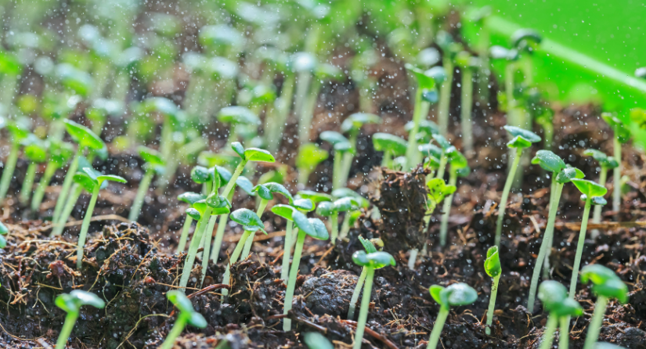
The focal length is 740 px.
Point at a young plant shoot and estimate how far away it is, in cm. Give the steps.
Position in the image: (519, 145)
Endpoints: (494, 242), (522, 130)
Size in the image = √((522 - 494)² + (242 - 130)²) = 115 px
True size ≈ 3.5 cm
Distance from the camera = focal length · true size / size in the image = 740 · 3.5 / 115 = 22.5 cm
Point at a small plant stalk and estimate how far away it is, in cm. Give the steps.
Position in the image: (544, 246)
Endpoints: (528, 311), (560, 183)
Size in the image = √((560 - 528)² + (311 - 183)²) = 132 px
True size ≈ 4.0 cm
Distance from the camera = focal length · true size / size in the image = 740 · 4.0 / 132 = 22.4 cm
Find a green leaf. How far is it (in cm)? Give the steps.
Position in the image: (238, 116)
Endpoints: (218, 113), (259, 119)
Size in the image = √((259 - 218)² + (119 - 113)²) = 41 px
True size ≈ 1.6 cm
Distance from the camera = focal length · true size / size in the image = 740 · 1.6 / 41 = 28.9 cm
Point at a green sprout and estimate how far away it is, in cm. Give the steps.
Position in the image: (555, 199)
Endpoints: (530, 311), (558, 158)
Size in the image = √((558 - 530)² + (311 - 158)²) = 156 px
True size ≈ 4.5 cm
Distance from the camera = focal length · true size / size in the image = 740 · 4.5 / 156 = 21.3 cm
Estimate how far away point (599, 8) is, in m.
0.295
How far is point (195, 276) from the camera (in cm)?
21.6
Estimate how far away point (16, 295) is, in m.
0.217
